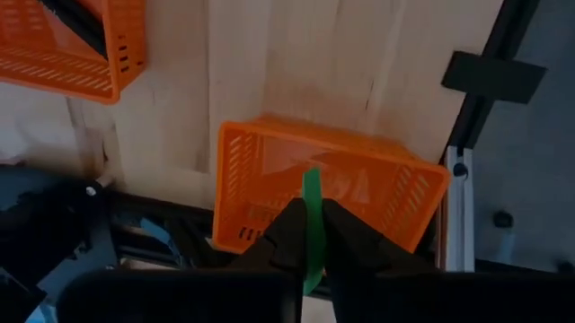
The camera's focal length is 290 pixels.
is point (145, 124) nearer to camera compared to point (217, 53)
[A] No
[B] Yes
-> A
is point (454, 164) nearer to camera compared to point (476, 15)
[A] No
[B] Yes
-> A
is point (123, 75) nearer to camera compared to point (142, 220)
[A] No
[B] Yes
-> B
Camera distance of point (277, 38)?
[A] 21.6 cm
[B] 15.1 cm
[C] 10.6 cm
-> A
